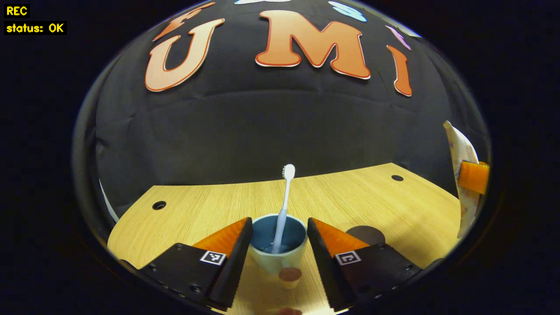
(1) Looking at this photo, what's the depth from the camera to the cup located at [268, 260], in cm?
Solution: 12.5
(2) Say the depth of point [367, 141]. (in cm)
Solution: 47.2
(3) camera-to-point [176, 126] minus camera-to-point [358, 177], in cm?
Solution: -10.7
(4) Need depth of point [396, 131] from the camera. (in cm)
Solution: 44.8
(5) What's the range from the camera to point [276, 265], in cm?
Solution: 12.7
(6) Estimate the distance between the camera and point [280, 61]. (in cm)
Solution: 29.7
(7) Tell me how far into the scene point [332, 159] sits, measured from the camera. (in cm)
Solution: 48.3
